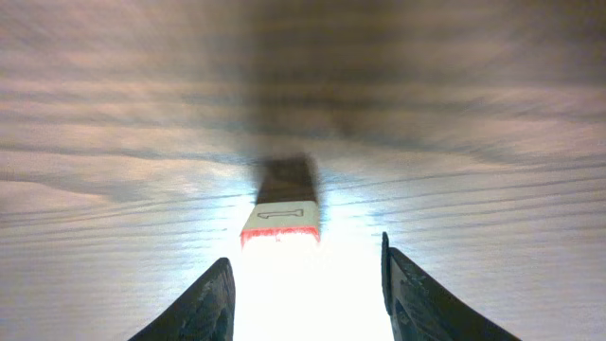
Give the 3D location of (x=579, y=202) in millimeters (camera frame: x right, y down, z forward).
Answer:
(127, 15, 139)

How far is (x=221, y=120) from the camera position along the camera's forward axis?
13.7 cm

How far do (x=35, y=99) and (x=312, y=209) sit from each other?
0.443 feet

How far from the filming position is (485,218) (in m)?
0.142

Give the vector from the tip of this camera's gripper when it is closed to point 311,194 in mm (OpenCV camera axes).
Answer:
(6, -23, 48)

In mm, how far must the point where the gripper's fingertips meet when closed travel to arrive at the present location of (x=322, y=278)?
61

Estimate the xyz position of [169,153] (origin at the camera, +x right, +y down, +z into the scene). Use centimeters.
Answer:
(-6.0, -0.7, 14.1)

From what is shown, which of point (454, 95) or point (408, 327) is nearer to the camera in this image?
point (408, 327)

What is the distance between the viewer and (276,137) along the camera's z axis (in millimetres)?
138

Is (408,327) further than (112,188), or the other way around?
(112,188)

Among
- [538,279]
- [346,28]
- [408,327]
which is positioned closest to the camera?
[408,327]

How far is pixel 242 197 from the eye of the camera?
14.4 centimetres

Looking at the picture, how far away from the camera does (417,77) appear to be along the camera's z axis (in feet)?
0.427

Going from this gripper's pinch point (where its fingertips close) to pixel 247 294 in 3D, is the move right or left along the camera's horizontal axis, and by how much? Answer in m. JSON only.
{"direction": "left", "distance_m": 0.026}

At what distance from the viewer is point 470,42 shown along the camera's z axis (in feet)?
0.415

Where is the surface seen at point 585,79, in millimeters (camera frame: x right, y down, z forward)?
(120, -38, 128)

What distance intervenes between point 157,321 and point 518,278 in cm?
16.1

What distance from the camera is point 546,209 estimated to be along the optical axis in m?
0.140

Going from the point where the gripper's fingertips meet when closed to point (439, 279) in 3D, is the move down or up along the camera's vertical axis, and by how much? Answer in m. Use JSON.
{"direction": "down", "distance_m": 0.019}

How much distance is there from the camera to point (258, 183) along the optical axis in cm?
14.2

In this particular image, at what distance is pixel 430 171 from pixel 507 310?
3.27 inches

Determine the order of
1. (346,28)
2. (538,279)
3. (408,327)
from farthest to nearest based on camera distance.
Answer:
(538,279) → (346,28) → (408,327)

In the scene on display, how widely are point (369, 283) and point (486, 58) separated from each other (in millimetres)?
114

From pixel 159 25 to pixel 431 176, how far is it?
13.6cm

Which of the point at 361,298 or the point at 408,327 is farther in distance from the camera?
the point at 361,298

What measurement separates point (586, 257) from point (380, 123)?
0.118 meters

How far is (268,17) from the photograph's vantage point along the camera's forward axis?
0.127 meters
